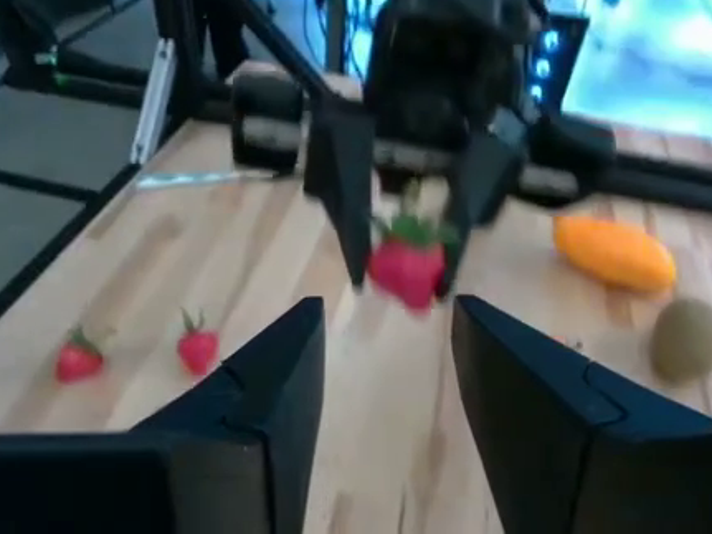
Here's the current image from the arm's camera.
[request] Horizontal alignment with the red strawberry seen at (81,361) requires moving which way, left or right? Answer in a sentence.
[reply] To grasp the red strawberry seen at (81,361), the jaws have to slide left.
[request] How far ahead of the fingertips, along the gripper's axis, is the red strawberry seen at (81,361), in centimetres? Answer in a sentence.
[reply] Only counting the approach direction, the red strawberry seen at (81,361) is forward of the fingertip plane by 25.3 cm.
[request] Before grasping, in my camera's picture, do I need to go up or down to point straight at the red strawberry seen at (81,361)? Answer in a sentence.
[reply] Aiming the end effector at the red strawberry seen at (81,361) requires, in the camera image, a move down.
